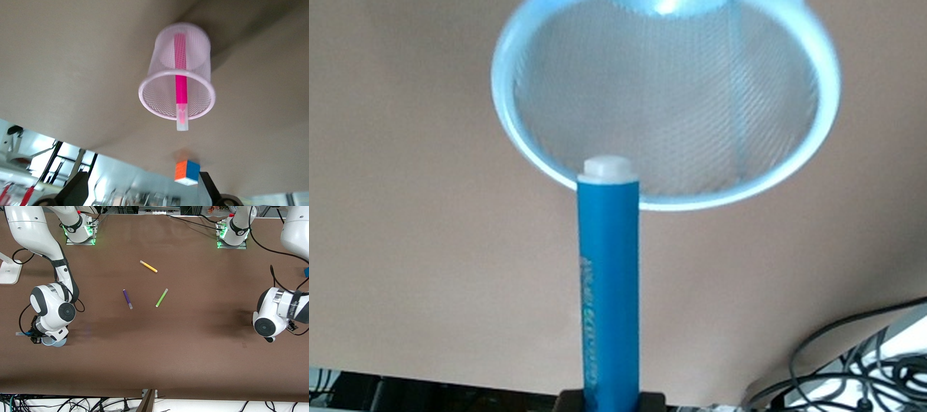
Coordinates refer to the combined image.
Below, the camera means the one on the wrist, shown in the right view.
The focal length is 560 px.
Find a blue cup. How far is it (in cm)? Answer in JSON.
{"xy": [671, 63], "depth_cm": 21.3}
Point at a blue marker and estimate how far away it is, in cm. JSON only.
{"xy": [610, 353], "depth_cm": 14.1}
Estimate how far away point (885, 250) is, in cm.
38.9
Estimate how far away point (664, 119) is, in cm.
20.0
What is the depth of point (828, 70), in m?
0.13
